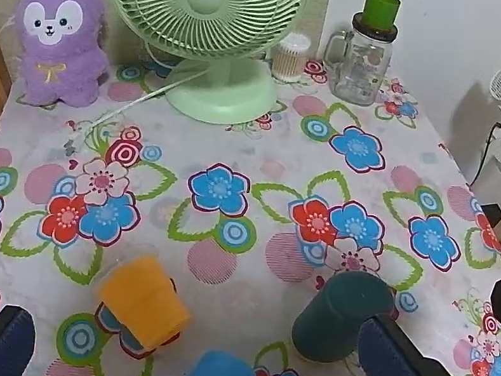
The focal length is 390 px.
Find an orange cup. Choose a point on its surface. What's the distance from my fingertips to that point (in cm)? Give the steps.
Where the fingertips would meet: at (192, 299), depth: about 13.1 cm
Orange cup: at (143, 303), depth: about 33.1 cm
Ahead = object depth - fingertip depth = 33.1 - 13.1 = 20.0 cm
Right of the fingertips: about -4.3 cm
Down from the fingertips: about 5.8 cm
Distance = sqrt(ahead^2 + right^2 + down^2) = sqrt(20.0^2 + (-4.3)^2 + 5.8^2) = 21.3 cm
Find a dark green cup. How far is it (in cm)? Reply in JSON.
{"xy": [342, 315], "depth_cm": 27.1}
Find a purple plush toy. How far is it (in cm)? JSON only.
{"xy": [61, 35], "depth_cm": 49.0}
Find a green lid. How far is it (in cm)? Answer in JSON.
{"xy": [380, 10], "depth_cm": 46.5}
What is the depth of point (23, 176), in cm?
48.6
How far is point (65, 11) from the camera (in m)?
0.479
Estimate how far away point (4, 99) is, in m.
0.600
